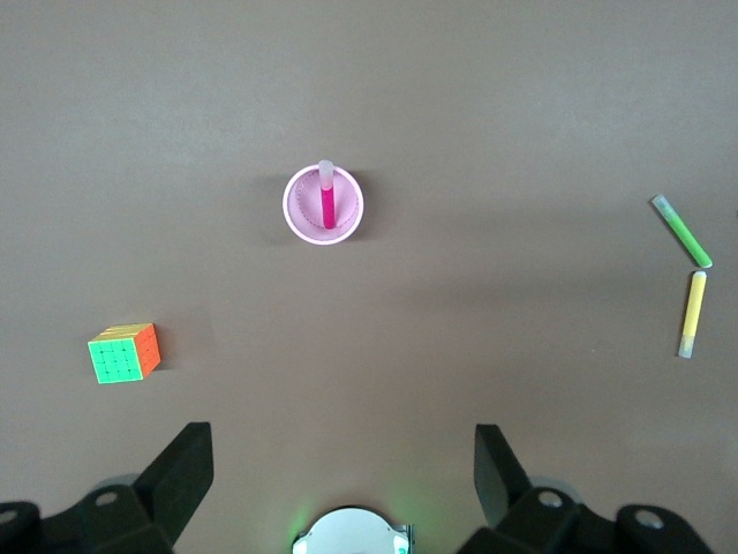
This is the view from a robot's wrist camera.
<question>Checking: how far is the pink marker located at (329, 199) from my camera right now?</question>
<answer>approx. 0.534 meters</answer>
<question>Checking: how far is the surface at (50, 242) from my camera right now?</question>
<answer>approx. 0.591 meters</answer>
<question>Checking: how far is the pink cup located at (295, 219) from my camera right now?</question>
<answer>approx. 0.529 meters</answer>
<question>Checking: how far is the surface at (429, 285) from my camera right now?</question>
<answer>approx. 0.627 meters</answer>
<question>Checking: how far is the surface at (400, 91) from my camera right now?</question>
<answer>approx. 0.563 meters</answer>
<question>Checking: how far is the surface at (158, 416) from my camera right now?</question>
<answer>approx. 0.662 meters</answer>
